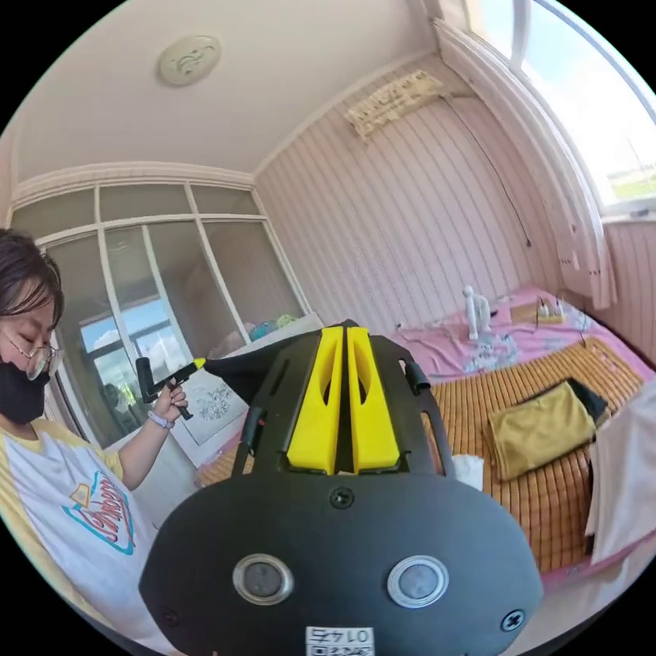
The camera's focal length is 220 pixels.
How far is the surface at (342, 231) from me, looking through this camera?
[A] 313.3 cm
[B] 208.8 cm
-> B
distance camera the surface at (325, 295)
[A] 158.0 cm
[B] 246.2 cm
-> B
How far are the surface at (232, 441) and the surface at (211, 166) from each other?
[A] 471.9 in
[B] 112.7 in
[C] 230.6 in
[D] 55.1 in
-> B
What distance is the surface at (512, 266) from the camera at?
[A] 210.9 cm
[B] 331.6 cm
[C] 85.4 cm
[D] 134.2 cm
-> D
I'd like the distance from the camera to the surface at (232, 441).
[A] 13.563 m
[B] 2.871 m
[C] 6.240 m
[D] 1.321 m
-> D
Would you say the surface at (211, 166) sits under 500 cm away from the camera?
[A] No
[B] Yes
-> B
